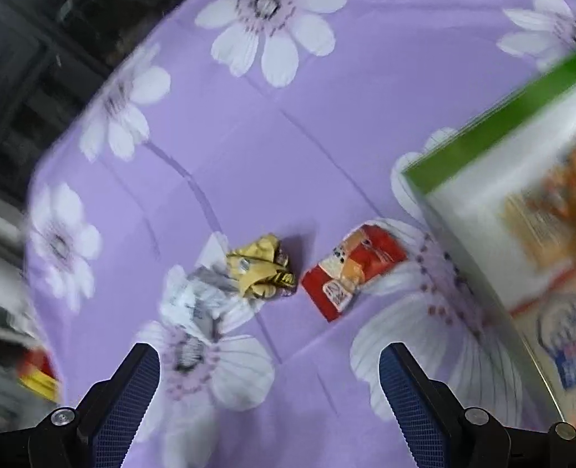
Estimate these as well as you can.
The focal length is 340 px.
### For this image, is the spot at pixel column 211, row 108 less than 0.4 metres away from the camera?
No.

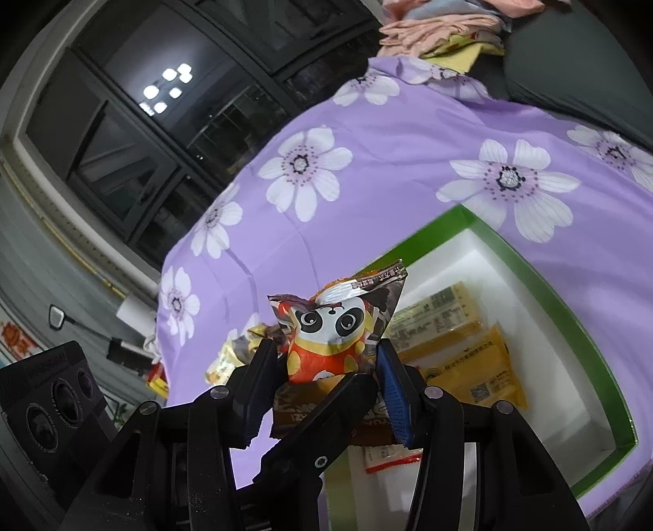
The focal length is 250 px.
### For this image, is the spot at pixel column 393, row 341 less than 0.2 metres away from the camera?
No.

